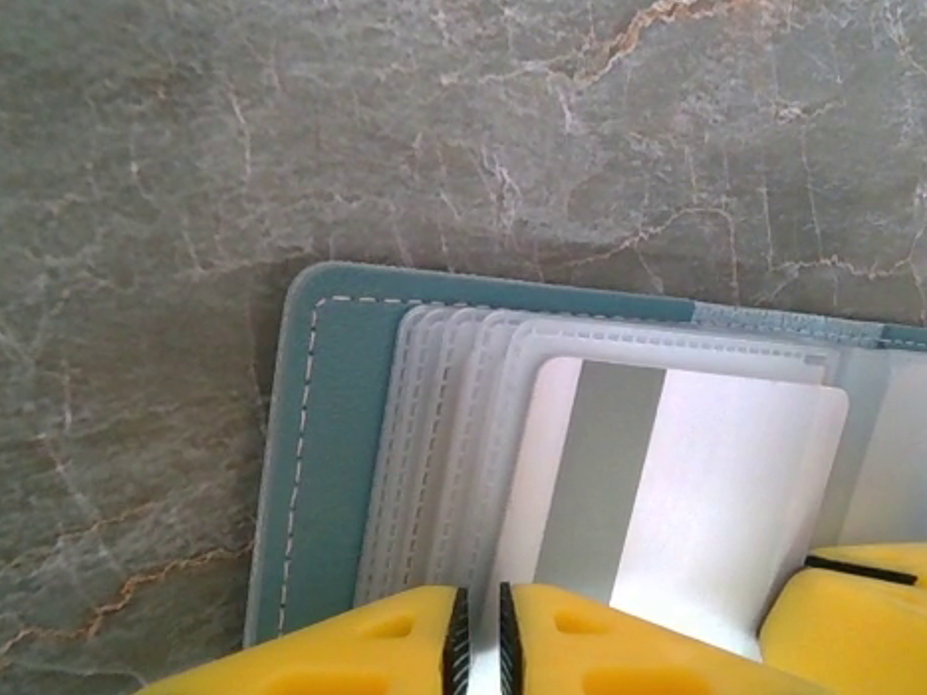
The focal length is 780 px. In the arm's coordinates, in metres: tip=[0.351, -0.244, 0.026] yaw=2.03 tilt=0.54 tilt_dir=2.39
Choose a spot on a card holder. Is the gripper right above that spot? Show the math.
Card holder: at (334, 429)
Going straight down, the gripper lands at: (468, 605)
Error right in the picture ≈ -0.013 m
Error up in the picture ≈ 0.023 m
Picture right, in the arm's axes = (cos(yaw), sin(yaw)) = (cos(2.03), sin(2.03)) = (-0.443, 0.896)
Picture up, in the arm's axes = (-sin(yaw), cos(yaw)) = (-0.896, -0.443)
Move = error right × picture right + error up × picture up = -0.013 × (-0.443, 0.896) + 0.023 × (-0.896, -0.443) = (-0.015, -0.022) m
Goal = tip + move = (0.351, -0.244) + (-0.015, -0.022) = (0.336, -0.266) m
Distance to move = √((-0.015)² + (-0.022)²) = 0.027 m
Lined up (within 0.02 m)? 0.027 ≥ 0.02, so no
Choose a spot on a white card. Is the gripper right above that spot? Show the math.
White card: at (701, 489)
Going straight down, the gripper lands at: (468, 605)
Error right in the picture ≈ 0.036 m
Error up in the picture ≈ 0.007 m
Picture right, in the arm's axes = (cos(yaw), sin(yaw)) = (cos(2.03), sin(2.03)) = (-0.443, 0.896)
Picture up, in the arm's axes = (-sin(yaw), cos(yaw)) = (-0.896, -0.443)
Move = error right × picture right + error up × picture up = 0.036 × (-0.443, 0.896) + 0.007 × (-0.896, -0.443) = (-0.022, 0.029) m
Goal = tip + move = (0.351, -0.244) + (-0.022, 0.029) = (0.329, -0.215) m
Distance to move = √((-0.022)² + 0.029²) = 0.036 m
Lined up (within 0.02 m)? 0.036 ≥ 0.02, so no
